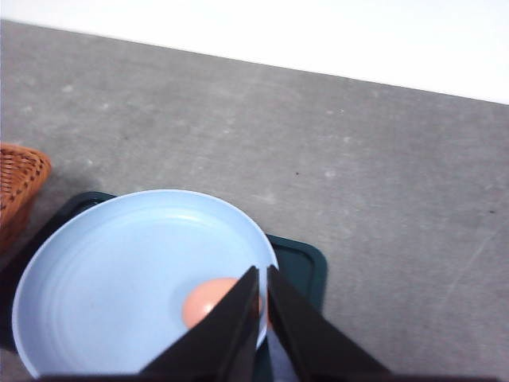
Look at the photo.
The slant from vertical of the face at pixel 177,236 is 84°.
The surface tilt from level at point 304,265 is 2°.
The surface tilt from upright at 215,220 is 54°.
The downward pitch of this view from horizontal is 43°.
